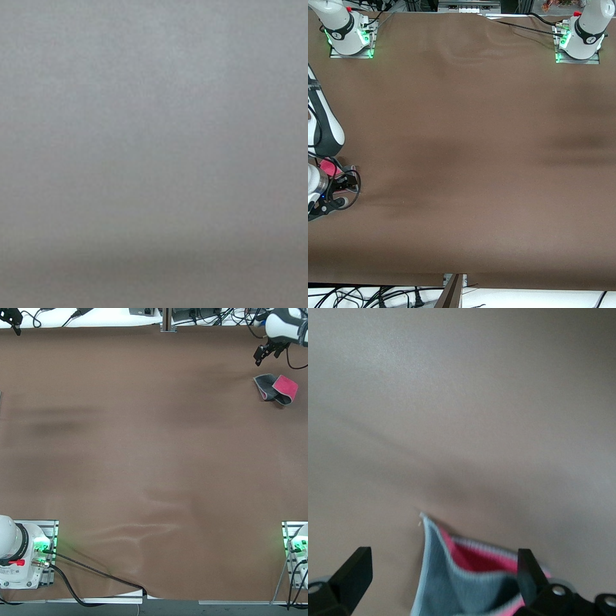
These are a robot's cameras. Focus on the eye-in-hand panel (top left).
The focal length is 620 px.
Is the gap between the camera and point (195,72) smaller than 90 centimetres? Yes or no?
yes
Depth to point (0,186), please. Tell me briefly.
Roughly 53.2 centimetres from the viewpoint.
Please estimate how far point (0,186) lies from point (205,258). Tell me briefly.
Straight line: 18.9 centimetres.
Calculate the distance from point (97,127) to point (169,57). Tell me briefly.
Estimated: 8.4 centimetres.
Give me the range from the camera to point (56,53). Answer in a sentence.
That's 52.6 centimetres.
